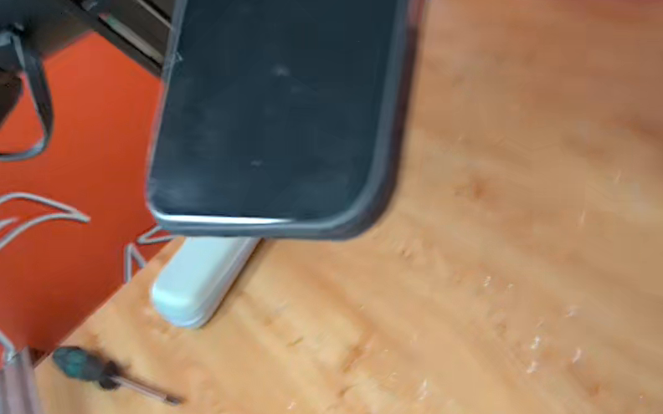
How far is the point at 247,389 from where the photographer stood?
48.1cm

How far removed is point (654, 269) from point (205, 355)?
37.6 centimetres

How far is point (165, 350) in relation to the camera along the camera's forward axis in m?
0.562

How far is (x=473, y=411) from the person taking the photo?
382 millimetres

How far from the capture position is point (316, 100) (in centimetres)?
14.9

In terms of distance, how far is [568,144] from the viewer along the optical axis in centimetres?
51.1

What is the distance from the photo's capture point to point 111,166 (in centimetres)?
68.3

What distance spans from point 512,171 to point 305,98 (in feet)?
1.322

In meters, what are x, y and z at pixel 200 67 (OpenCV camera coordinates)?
(-0.038, -0.037, 0.163)

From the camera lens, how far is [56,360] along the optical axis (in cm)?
58.9

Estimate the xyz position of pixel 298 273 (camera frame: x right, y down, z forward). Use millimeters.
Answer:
(-35, 62, 553)

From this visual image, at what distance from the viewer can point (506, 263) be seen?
17.92 inches

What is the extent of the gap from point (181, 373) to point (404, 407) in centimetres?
23.7

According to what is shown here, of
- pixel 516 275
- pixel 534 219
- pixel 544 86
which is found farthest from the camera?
pixel 544 86

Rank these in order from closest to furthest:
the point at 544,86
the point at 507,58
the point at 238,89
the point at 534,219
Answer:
1. the point at 238,89
2. the point at 534,219
3. the point at 544,86
4. the point at 507,58

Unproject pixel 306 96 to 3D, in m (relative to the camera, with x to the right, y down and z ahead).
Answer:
(-0.007, -0.026, 0.149)

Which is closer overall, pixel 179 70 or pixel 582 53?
pixel 179 70

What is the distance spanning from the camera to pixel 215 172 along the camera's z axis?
0.158 meters

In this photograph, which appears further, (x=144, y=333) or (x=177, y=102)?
(x=144, y=333)

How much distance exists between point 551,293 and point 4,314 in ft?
2.048

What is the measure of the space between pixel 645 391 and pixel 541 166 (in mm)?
210

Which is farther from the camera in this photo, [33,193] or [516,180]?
[33,193]

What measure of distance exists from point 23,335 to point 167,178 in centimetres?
65.1
